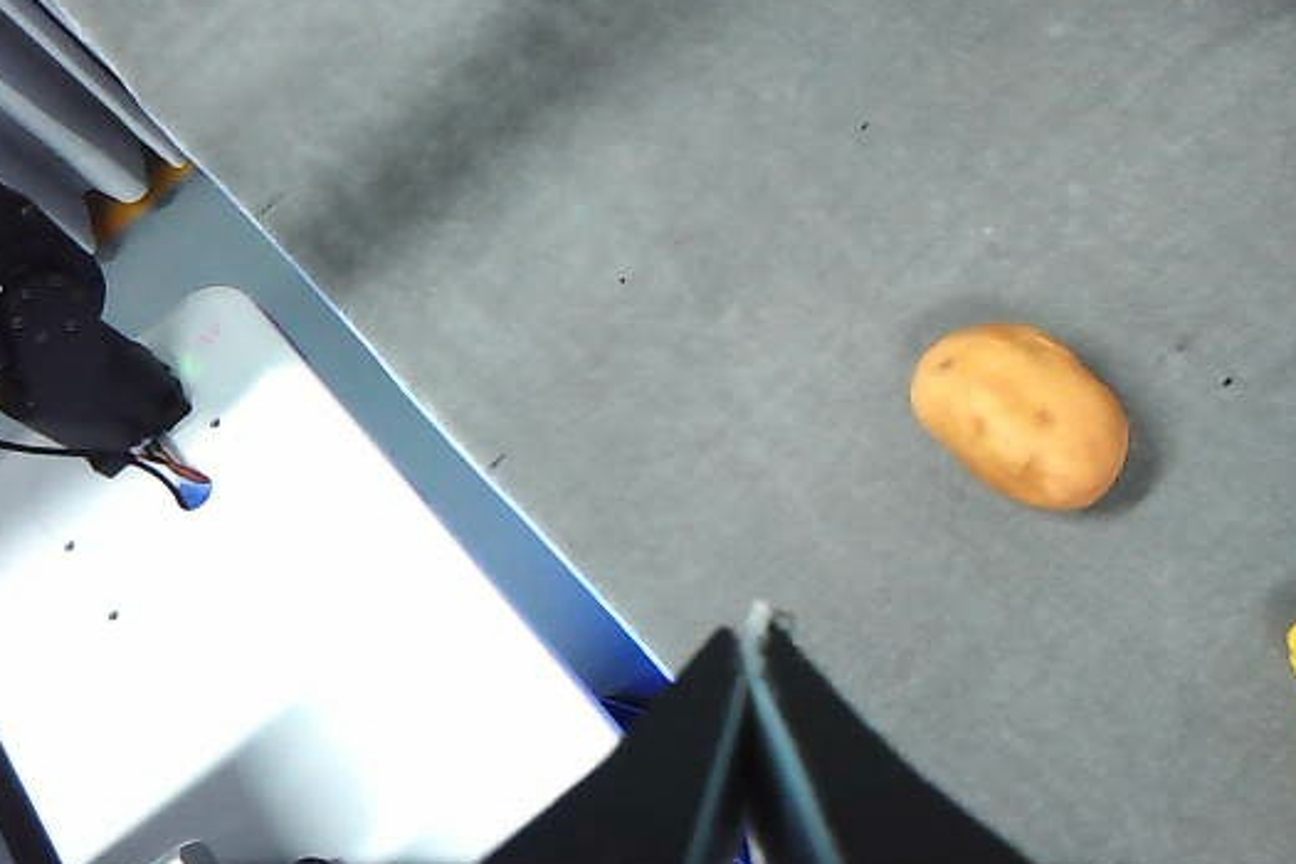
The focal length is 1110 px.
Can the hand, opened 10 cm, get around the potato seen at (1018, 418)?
yes
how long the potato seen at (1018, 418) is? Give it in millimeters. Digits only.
90
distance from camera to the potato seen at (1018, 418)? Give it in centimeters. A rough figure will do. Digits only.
43
